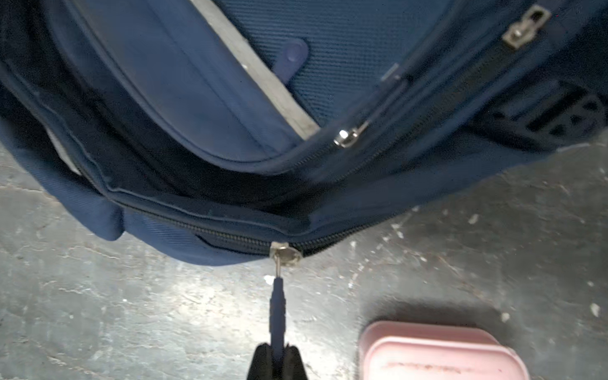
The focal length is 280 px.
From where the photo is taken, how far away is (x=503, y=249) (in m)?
0.195

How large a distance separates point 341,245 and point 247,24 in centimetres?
14.0

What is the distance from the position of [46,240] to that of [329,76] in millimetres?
263

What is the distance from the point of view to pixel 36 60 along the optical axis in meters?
0.133

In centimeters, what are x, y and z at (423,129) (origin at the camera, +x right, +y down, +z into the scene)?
(4.8, -2.3, 12.2)

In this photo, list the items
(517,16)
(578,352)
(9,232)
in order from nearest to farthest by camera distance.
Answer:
(517,16), (578,352), (9,232)

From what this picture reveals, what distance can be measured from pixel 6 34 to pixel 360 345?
0.257 meters

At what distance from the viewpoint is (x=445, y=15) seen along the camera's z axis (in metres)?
0.109

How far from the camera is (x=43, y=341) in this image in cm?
21.6

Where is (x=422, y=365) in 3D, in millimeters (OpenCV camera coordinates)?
(67, 95, 166)

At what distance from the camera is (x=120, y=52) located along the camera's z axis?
12.1 cm

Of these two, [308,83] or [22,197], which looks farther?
[22,197]

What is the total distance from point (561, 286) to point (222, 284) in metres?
0.224

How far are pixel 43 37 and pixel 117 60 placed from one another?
0.193 ft

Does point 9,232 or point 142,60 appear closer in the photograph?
point 142,60

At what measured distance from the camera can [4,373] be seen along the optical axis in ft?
0.713

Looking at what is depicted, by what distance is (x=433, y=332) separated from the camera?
0.592 feet

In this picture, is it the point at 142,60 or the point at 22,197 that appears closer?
the point at 142,60

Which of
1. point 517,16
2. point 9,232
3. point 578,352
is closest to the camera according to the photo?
point 517,16

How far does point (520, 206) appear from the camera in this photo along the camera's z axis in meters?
0.195

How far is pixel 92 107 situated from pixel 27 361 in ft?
0.769

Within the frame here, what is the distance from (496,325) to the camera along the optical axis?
19.3cm

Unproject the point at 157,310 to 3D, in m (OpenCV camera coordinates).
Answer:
(-0.116, 0.088, 0.209)
